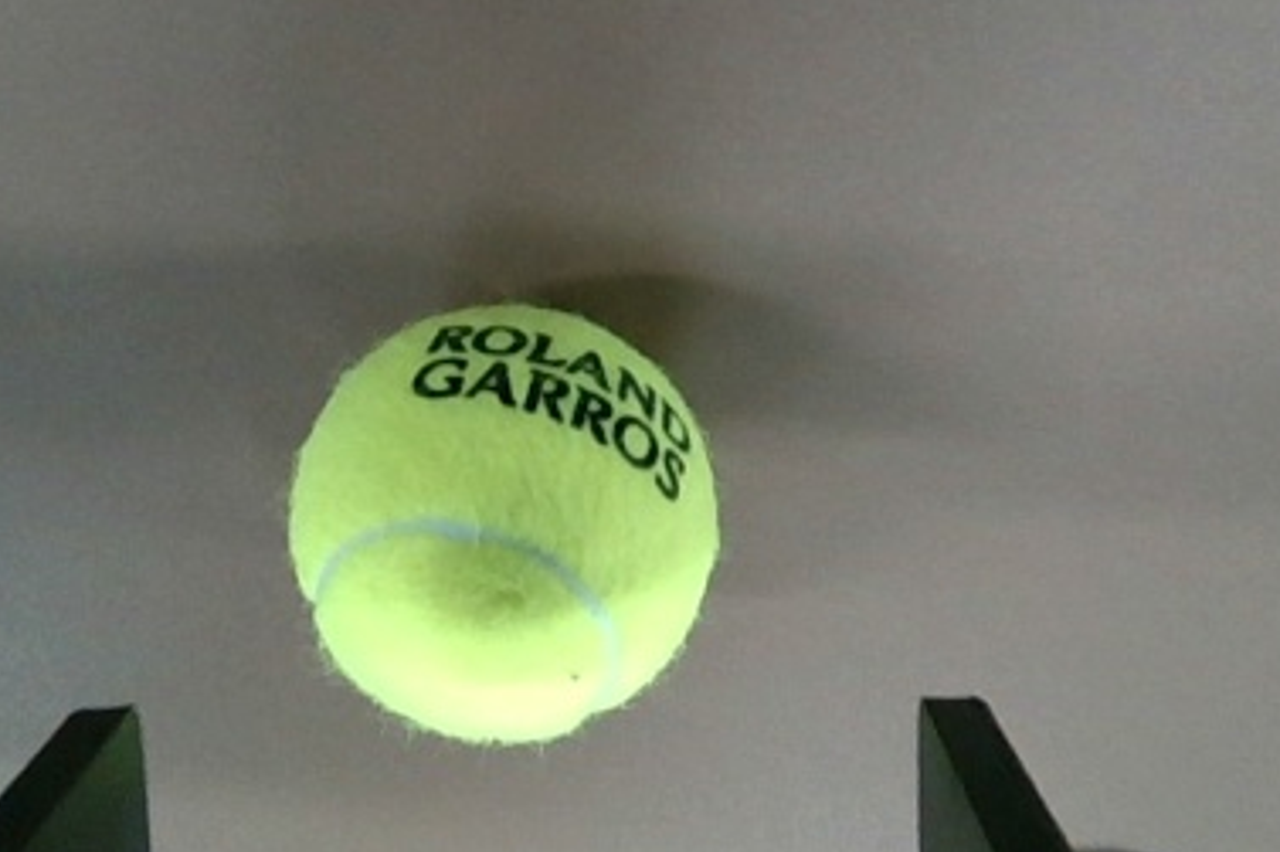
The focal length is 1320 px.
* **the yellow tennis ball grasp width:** 6.4 cm
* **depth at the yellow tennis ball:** 17.9 cm
